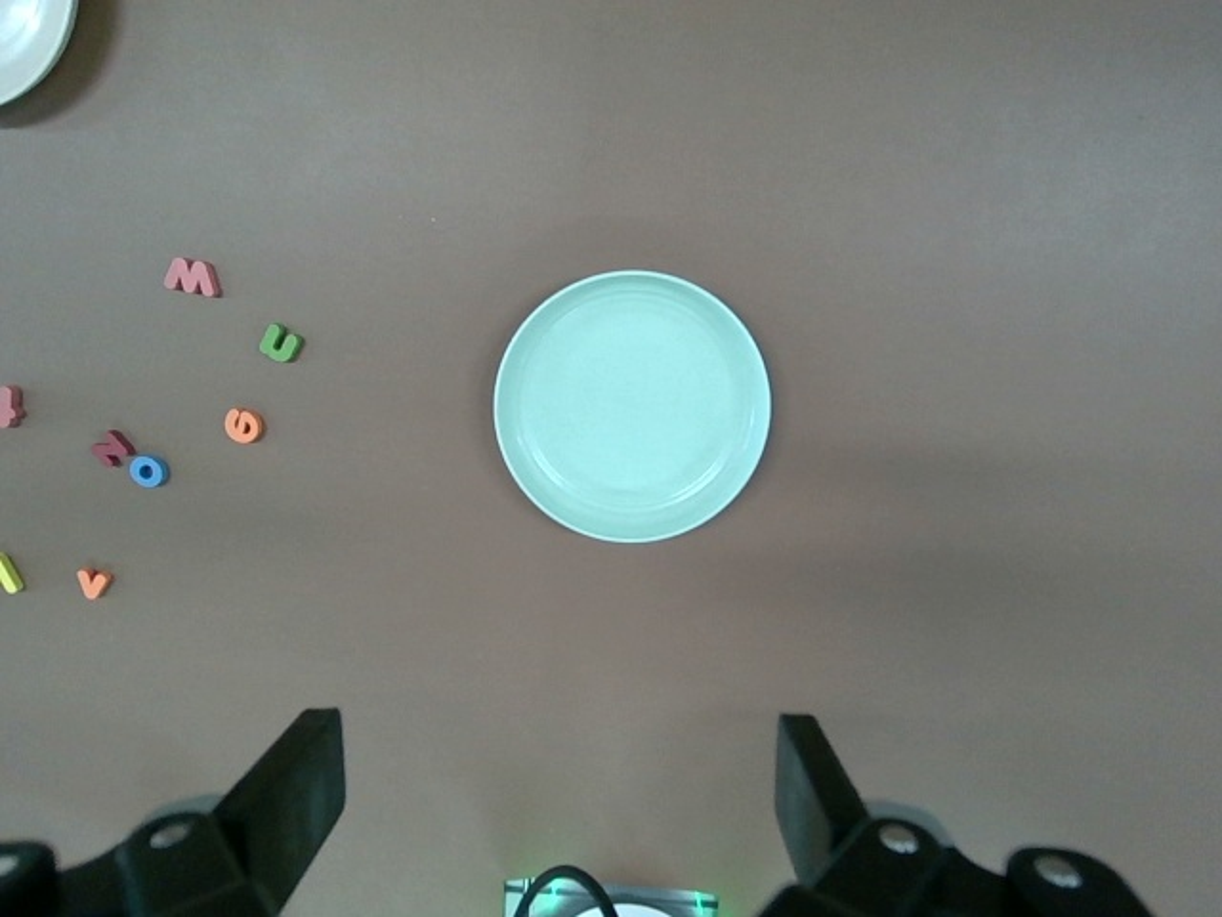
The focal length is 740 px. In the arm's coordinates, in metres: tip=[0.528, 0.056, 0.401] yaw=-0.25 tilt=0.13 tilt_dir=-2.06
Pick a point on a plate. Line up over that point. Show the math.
Plate: at (631, 402)
Going straight down, the gripper lands at: (611, 415)
Error right in the picture ≈ 0.014 m
Error up in the picture ≈ 0.010 m
Picture right, in the arm's axes = (cos(yaw), sin(yaw)) = (cos(-0.25), sin(-0.25)) = (0.969, -0.247)
Picture up, in the arm's axes = (-sin(yaw), cos(yaw)) = (0.247, 0.969)
Move = error right × picture right + error up × picture up = 0.014 × (0.969, -0.247) + 0.010 × (0.247, 0.969) = (0.016, 0.006) m
Target = tip + move = (0.528, 0.056) + (0.016, 0.006) = (0.544, 0.062) m
Distance to move = √(0.016² + 0.006²) = 0.017 m
Already lined up (within 0.02 m)? 0.017 < 0.02, so yes
